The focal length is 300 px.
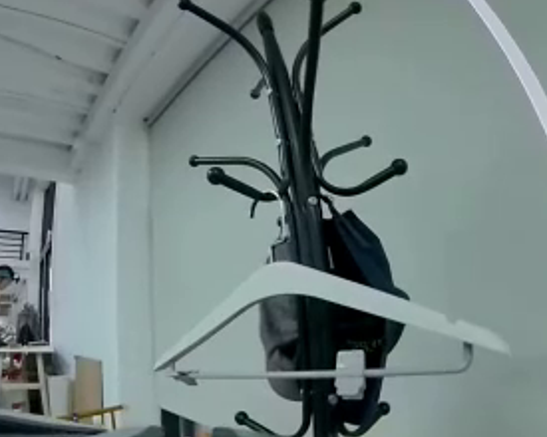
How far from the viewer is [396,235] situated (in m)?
0.801

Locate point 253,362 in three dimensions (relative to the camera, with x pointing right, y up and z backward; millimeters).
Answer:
(-54, -509, -992)

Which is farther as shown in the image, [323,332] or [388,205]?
[388,205]

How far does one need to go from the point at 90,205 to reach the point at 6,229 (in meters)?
2.764

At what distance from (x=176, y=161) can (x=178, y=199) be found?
23.6cm

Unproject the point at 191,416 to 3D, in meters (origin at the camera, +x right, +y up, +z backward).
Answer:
(-0.333, -0.893, -1.132)

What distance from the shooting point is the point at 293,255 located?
0.407 metres

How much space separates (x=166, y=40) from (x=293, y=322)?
1688mm

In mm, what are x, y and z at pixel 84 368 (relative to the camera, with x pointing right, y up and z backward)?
(-1299, -1041, -1641)

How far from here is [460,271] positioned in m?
0.678

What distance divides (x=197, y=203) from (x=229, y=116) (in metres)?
0.431

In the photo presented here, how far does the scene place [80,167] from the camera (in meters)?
2.352

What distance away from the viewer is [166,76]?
169.4cm

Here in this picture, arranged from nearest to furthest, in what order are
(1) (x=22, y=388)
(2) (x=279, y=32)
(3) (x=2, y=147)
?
(2) (x=279, y=32)
(1) (x=22, y=388)
(3) (x=2, y=147)

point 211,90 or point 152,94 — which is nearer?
point 211,90

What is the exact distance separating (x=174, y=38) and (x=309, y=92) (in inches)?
59.53

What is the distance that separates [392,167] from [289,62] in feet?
3.145

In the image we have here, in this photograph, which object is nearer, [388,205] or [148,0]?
[388,205]

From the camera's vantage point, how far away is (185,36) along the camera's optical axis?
59.11 inches

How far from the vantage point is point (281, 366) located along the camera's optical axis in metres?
0.402

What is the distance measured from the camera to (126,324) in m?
1.390

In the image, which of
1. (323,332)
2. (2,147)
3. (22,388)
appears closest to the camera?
(323,332)

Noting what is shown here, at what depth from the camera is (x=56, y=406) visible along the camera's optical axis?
1.715m
